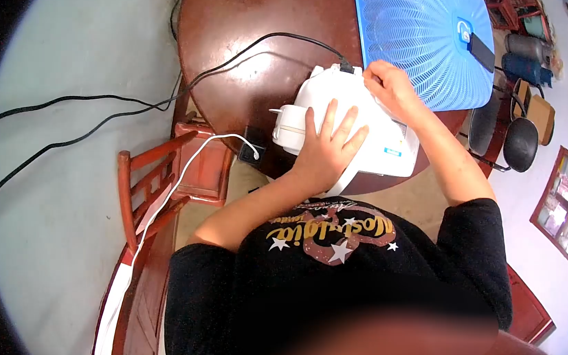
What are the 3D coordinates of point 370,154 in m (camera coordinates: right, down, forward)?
(0.152, -0.042, 0.348)

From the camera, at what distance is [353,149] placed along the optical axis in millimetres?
331

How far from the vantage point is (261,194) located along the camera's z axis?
33.3 cm

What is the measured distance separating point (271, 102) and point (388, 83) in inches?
13.43

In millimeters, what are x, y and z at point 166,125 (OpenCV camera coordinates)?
(-511, -222, 789)

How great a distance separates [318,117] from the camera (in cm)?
34.7

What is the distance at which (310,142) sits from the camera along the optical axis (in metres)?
0.34

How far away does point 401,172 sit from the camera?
1.269 feet

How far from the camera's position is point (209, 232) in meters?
0.30

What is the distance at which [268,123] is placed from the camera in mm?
577

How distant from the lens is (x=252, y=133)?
0.58 m

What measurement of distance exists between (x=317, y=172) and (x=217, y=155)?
677mm

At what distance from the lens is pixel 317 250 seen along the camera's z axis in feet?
0.78

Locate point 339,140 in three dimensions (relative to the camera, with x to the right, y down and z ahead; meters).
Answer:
(0.089, -0.060, 0.329)
